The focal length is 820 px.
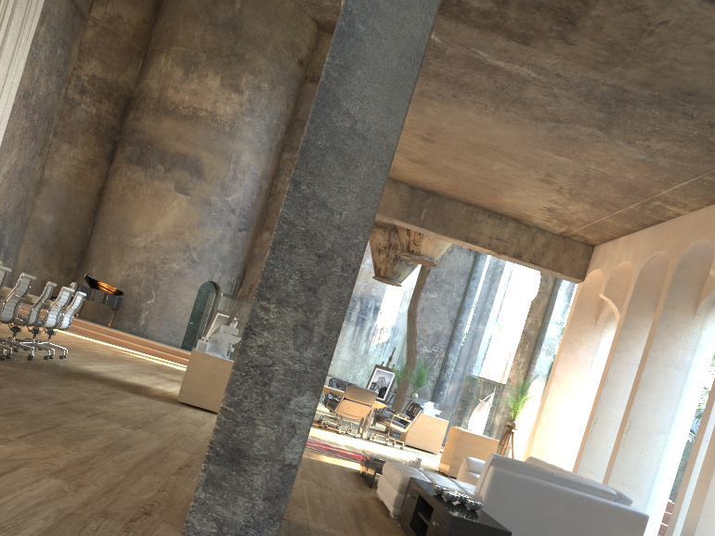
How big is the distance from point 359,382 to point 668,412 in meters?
16.8

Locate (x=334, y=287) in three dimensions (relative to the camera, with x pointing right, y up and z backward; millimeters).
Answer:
(-110, -99, -3964)

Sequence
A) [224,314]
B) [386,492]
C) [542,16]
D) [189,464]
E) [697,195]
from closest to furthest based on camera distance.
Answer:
1. [542,16]
2. [189,464]
3. [386,492]
4. [697,195]
5. [224,314]

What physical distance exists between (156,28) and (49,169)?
5617 mm

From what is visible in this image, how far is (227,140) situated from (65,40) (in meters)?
5.14

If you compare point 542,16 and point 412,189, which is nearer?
point 542,16

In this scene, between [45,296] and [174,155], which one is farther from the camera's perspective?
[174,155]

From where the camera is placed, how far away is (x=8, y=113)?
21102 millimetres

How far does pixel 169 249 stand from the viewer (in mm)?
24862

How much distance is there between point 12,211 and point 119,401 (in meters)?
16.6

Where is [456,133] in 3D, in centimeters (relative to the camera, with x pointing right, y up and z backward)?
(107, 144, -920)

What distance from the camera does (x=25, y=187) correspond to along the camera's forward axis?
23.9 metres

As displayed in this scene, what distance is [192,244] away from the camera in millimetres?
25078

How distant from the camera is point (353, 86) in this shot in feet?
13.4

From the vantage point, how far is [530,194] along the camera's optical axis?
10551mm

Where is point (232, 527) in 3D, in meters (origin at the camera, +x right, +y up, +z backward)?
(-0.60, -1.24, -3.79)

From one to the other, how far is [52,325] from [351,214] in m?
8.51

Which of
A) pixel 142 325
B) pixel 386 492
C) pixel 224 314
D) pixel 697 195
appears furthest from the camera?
pixel 224 314

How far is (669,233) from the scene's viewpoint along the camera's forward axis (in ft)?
31.9

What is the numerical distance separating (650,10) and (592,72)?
2.31 m

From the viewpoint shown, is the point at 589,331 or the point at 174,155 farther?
the point at 174,155

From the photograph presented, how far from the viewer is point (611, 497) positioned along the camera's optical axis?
6448 mm

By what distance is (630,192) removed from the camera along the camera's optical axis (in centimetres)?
931
